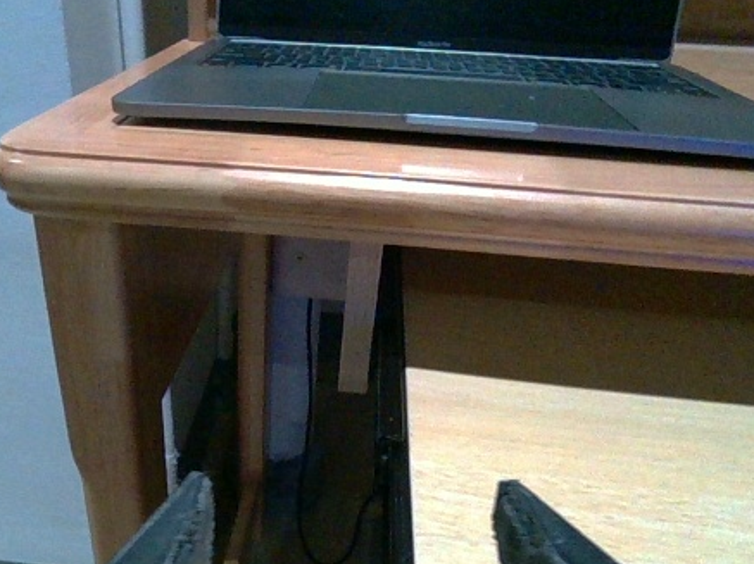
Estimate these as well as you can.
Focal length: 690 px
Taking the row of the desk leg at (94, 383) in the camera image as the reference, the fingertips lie below it.
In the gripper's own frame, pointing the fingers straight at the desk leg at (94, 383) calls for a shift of 4.1 inches left and 4.3 inches down.
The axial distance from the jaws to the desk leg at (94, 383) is 8.2 inches.
